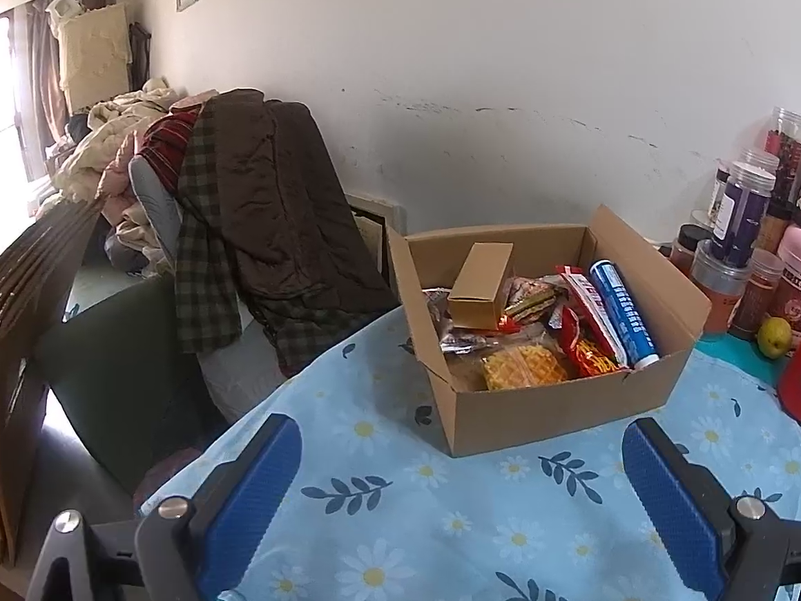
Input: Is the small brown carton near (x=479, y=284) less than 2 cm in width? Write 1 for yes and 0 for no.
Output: 0
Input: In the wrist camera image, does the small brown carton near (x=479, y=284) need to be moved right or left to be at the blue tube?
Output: Right
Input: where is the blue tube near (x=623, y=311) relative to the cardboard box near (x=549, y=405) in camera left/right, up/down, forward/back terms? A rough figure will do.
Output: Right: 10 cm, then up: 7 cm, then forward: 10 cm
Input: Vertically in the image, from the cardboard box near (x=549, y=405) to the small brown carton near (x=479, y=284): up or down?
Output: Up
